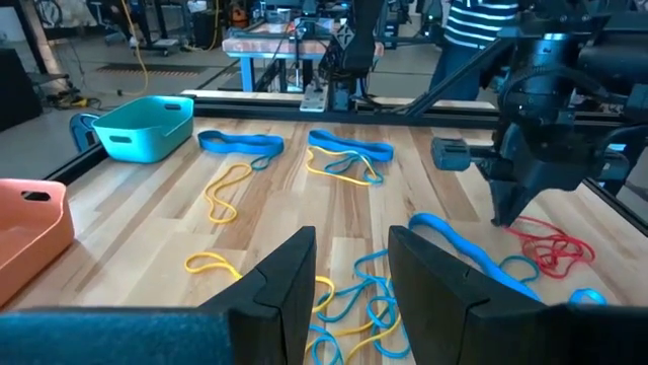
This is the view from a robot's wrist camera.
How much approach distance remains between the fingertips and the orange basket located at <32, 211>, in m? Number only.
0.219
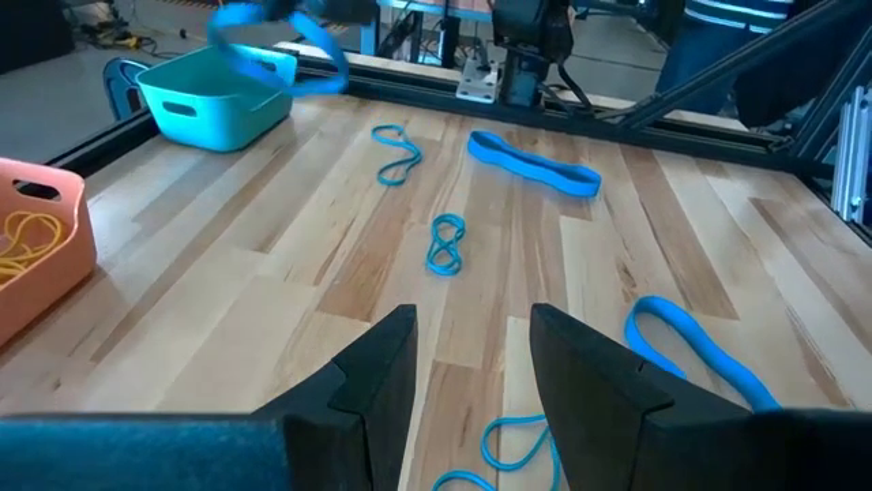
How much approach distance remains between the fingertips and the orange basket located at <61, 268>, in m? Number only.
0.139
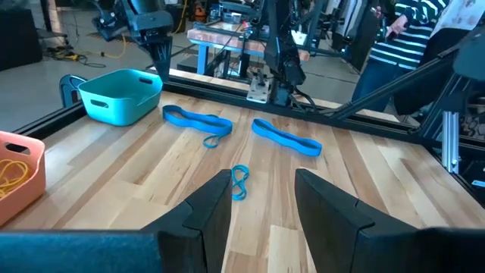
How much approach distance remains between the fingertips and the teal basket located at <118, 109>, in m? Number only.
0.310
